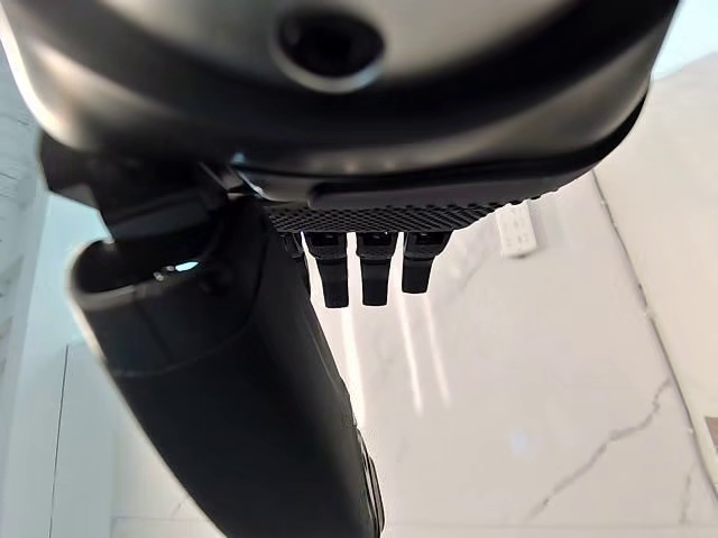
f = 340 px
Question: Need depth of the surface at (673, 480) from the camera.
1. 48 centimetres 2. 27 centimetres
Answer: 1

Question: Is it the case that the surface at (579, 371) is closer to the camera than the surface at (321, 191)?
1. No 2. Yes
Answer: 1

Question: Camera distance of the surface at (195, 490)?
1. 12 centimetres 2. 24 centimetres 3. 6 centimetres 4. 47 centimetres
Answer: 3

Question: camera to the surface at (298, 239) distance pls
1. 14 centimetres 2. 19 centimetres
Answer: 1

